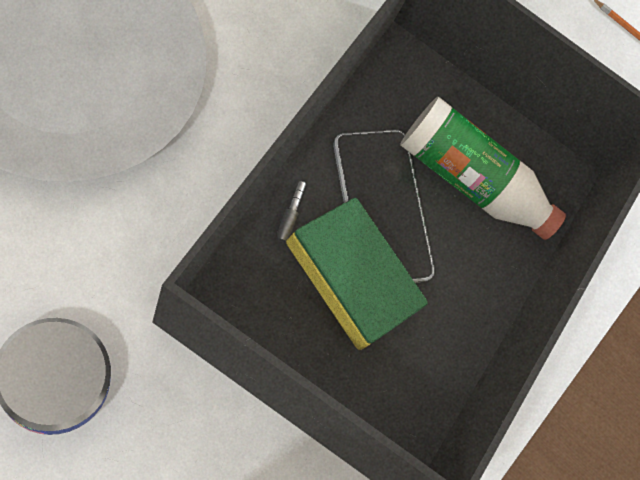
The bottle at (x=481, y=169) and the can at (x=53, y=376) differ in depth, and the closer of them is the can.
Along the camera's viewing axis, the plug at (x=290, y=215) is 31 in out.
The distance separating the bottle at (x=481, y=169) and the can at (x=53, y=376) is roughly 15 in.
A string stretched from the sponge at (x=356, y=272) to the plug at (x=290, y=215) would measure 3 in.
The sponge at (x=356, y=272) has a depth from the camera of 29 in.
The surface at (x=55, y=134) appears at a camera distance of 30 in.
The surface at (x=471, y=460) appears at a camera distance of 26 in.
The surface at (x=55, y=134) and the surface at (x=605, y=67) are 18 in apart.
